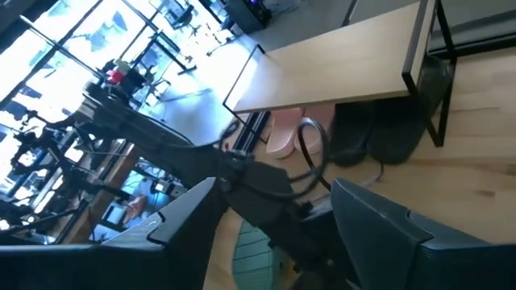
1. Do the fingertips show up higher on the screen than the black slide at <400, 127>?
no
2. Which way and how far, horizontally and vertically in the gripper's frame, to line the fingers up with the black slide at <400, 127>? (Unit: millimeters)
right 247 mm, down 81 mm
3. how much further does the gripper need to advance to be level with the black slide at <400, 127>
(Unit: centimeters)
approx. 35.1 cm
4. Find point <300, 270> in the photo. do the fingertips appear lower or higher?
higher
